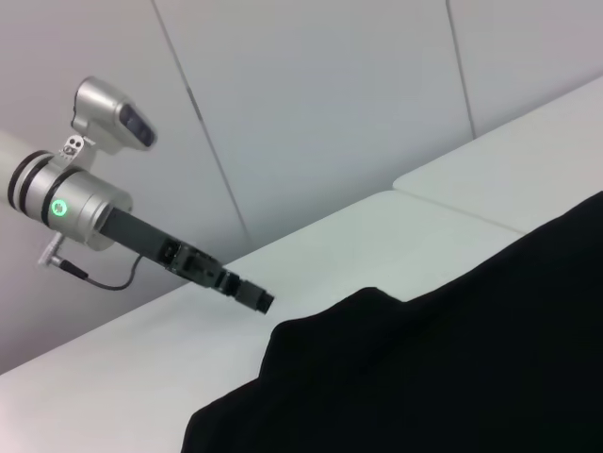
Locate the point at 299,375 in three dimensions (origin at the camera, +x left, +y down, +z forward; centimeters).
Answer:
(0.7, 12.3, 48.1)

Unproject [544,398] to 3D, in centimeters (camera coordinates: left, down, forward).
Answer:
(-15.8, 11.3, 38.5)

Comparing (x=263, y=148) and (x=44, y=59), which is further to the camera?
(x=263, y=148)

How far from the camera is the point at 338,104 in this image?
0.807 metres

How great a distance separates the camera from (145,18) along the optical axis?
69.5 centimetres

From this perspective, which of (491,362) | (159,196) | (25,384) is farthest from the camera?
(159,196)

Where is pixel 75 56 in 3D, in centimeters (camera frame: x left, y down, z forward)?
(27.5, -20.5, 68.5)

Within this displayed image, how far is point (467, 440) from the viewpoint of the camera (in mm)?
375

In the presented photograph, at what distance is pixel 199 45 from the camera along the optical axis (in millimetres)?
724

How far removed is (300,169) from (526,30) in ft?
1.321

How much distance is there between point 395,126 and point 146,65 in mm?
359

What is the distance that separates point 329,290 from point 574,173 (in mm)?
321

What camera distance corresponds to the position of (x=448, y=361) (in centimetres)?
44.6

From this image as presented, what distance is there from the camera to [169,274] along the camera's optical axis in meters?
0.793

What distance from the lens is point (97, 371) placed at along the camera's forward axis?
2.025ft

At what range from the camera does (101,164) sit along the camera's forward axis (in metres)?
0.729

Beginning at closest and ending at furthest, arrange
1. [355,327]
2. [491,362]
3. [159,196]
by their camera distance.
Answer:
[491,362]
[355,327]
[159,196]

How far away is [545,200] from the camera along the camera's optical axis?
0.635 meters

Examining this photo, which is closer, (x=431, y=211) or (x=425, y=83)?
(x=431, y=211)

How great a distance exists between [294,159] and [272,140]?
1.70 inches

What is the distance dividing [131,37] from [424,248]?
0.431 m

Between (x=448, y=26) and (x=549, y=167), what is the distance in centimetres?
26.2

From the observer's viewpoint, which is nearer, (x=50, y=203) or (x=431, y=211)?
(x=50, y=203)
